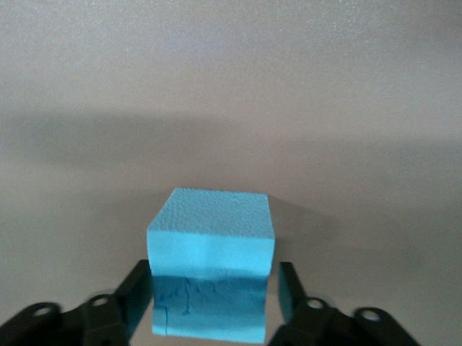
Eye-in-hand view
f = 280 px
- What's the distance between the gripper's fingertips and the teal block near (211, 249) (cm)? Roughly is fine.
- Distance is 5 cm.
